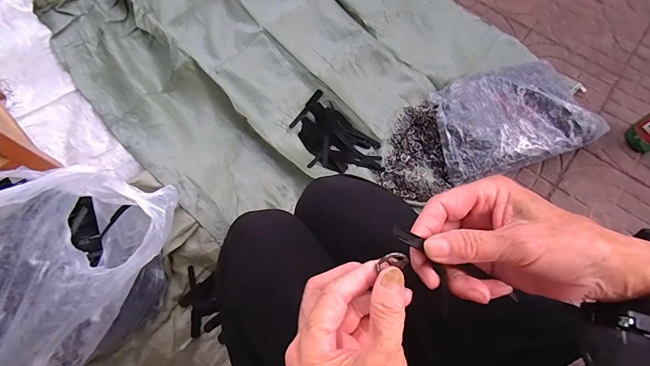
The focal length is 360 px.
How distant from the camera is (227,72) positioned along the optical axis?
2.910 feet

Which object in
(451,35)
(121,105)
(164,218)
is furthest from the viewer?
(451,35)

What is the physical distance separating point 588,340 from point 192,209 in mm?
651

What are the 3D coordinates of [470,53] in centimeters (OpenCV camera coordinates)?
(36.5, -32.4, 89.3)

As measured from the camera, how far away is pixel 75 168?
583 mm

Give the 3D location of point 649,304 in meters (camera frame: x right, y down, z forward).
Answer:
(0.220, 0.083, 0.237)

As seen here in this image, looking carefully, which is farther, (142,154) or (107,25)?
(107,25)

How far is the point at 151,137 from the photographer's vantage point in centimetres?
77.5

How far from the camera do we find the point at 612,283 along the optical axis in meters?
0.230

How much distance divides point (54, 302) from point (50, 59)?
64.3 centimetres

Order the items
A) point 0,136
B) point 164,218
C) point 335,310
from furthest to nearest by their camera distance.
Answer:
1. point 0,136
2. point 164,218
3. point 335,310

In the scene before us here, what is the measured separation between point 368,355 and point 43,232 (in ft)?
2.019

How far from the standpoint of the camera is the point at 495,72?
2.660 ft

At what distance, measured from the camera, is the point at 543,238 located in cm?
22.1

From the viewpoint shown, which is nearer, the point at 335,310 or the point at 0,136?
the point at 335,310

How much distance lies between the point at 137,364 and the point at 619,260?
73.3 centimetres

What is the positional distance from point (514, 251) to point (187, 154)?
688 millimetres

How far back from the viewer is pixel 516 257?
223 millimetres

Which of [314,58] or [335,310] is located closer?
[335,310]

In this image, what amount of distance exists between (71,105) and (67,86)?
0.168ft

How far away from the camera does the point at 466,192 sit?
0.840ft

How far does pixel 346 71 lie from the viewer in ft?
2.884

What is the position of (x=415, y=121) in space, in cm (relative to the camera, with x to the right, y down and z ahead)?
(21.1, -14.2, 83.2)
